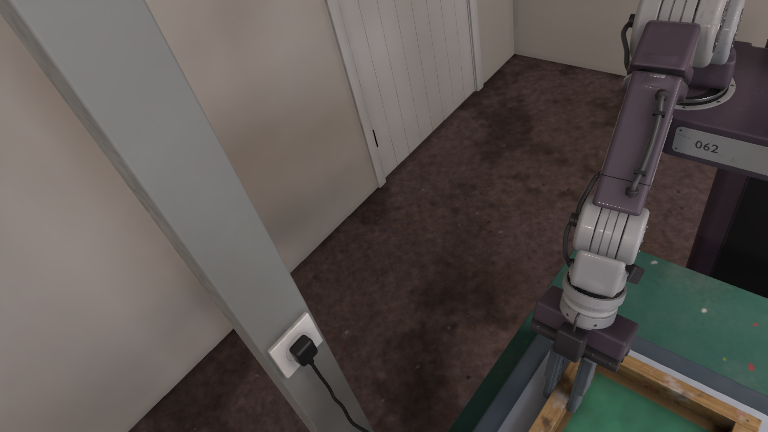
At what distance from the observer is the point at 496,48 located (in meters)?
2.884

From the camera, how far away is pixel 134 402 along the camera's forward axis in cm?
184.7

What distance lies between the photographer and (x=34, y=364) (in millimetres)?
1523

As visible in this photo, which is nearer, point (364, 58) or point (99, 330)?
point (99, 330)

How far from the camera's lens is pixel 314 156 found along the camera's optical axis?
82.65 inches

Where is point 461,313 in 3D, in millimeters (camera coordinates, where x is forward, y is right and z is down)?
(1931, 282, 355)

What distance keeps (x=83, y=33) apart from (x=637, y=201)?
54.8cm

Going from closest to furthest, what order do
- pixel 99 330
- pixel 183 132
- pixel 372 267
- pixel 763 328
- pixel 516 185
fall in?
pixel 183 132 → pixel 763 328 → pixel 99 330 → pixel 372 267 → pixel 516 185

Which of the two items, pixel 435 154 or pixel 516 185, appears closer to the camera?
pixel 516 185

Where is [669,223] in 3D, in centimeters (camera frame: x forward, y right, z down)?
(202.1, 108.9, 2.9)

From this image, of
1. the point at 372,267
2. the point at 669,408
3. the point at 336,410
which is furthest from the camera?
the point at 372,267

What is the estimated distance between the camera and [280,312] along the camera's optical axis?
79.0 cm

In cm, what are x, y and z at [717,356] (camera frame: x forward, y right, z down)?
(84.7, 53.3, 22.4)

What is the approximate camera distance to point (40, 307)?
1.478 m

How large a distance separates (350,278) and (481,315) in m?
0.553

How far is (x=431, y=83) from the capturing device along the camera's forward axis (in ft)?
8.325

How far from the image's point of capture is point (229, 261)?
26.67 inches

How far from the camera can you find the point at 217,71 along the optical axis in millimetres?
1640

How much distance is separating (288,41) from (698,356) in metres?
1.508

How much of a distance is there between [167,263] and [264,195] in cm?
42.0

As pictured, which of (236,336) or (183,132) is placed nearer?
(183,132)

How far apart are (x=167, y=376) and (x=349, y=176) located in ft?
3.474

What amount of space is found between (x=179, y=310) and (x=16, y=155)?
0.756 meters
